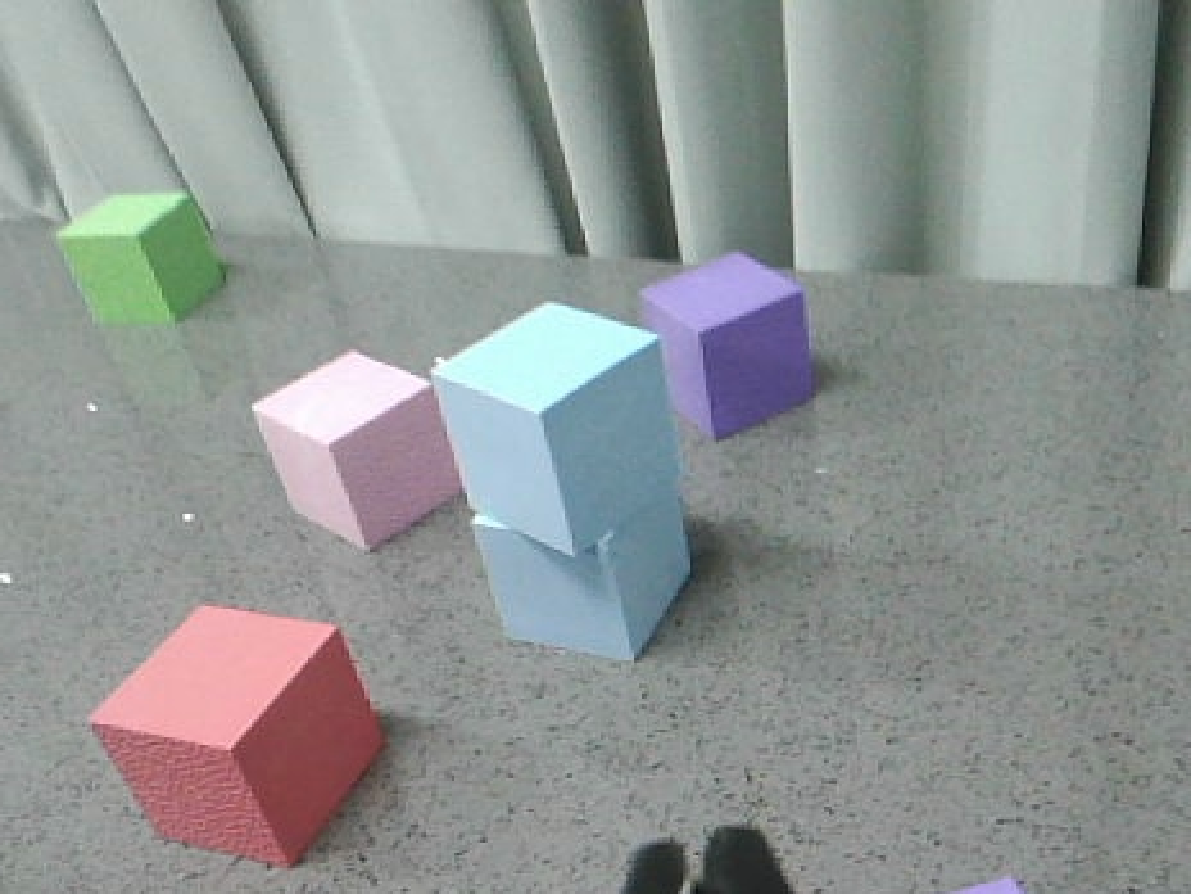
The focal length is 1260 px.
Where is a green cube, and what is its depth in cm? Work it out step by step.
Pixel: (142, 258)
Edges: (82, 289), (204, 228)
Size in the image = √((204 − 82)² + (289 − 228)²) = 136 px
Actual size ≈ 8.4 cm
Depth = focal length × actual size ÷ size in the image = 1260 × 8.4 ÷ 136 = 77.8 cm
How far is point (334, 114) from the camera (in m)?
0.837
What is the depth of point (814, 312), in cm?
71.1
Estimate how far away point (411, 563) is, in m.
0.575
